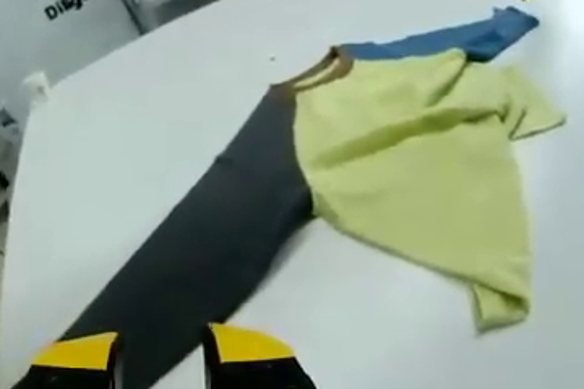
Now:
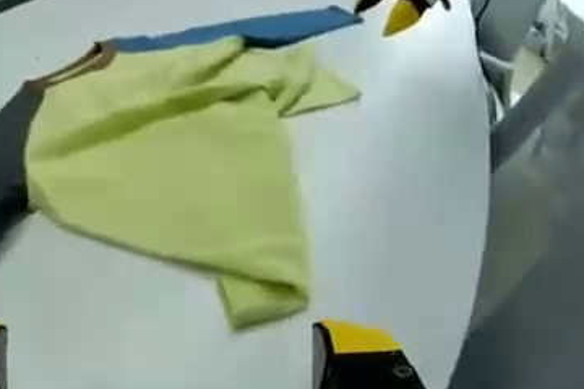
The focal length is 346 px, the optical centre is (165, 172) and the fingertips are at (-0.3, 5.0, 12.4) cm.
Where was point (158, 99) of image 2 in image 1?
[414, 117]
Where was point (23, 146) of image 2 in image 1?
[294, 152]
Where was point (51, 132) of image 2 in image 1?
[317, 141]
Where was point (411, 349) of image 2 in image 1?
out of view
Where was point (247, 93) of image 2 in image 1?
[484, 116]
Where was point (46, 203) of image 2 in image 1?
[329, 211]
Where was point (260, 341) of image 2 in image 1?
[495, 346]
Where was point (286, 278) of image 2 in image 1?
[519, 291]
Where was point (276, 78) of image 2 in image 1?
[504, 101]
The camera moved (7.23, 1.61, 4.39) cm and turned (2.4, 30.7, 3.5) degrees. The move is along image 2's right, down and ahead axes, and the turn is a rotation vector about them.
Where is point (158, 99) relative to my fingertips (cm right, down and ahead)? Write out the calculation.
Same point in image 1: (414, 117)
Lens distortion: too large to triangulate
Estimated depth ≈ 30.6 cm
Right of the camera ≈ -0.7 cm
Down from the camera ≈ -6.6 cm
From the fingertips = (right, down, depth) − fingertips = (-0.7, -6.6, 30.6) − (-0.3, 5.0, 12.4) = (-0.4, -11.6, 18.2) cm
Between the fingers? no
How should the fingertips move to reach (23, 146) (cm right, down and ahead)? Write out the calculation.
Same point in image 1: (294, 152)
Lens distortion: too large to triangulate
Estimated depth ≈ 29.5 cm
Right of the camera ≈ -13.0 cm
Down from the camera ≈ -2.4 cm
From the fingertips = (right, down, depth) − fingertips = (-13.0, -2.4, 29.5) − (-0.3, 5.0, 12.4) = (-12.7, -7.4, 17.1) cm
Between the fingers? no
